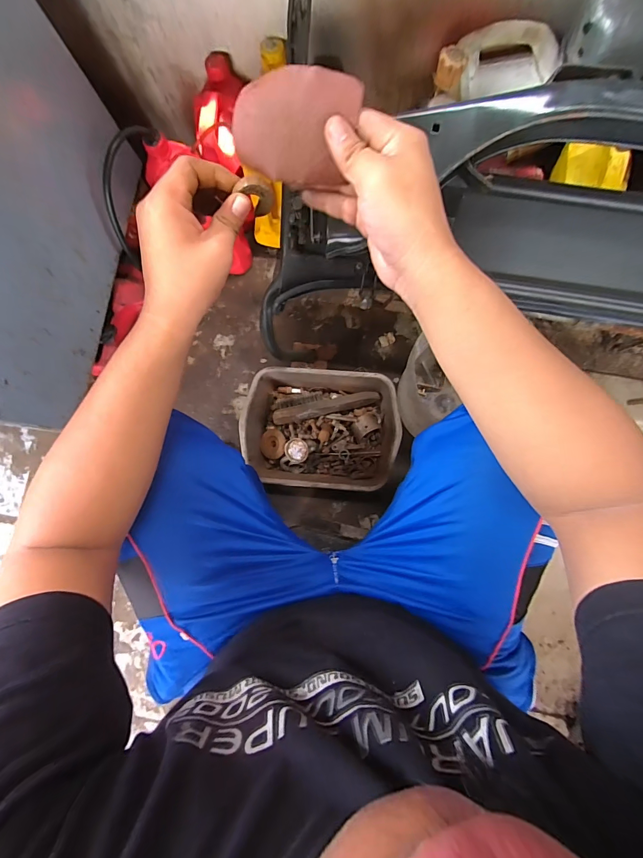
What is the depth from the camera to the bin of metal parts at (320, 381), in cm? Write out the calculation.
Opposite edges: (238, 428), (402, 428)
Real size across the line of sight ≈ 38.8 cm
Size in the image = 402 - 238 = 164 px
Focal length ≈ 360 px
Distance = focal length * real size / size in the image = 360 * 38.8 / 164 = 85.2 cm
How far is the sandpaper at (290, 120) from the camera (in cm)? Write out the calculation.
Opposite edges: (232, 118), (358, 118)
Real size across the line of sight ≈ 10.0 cm
Size in the image = 358 - 232 = 126 px
Distance = focal length * real size / size in the image = 360 * 10.0 / 126 = 28.6 cm
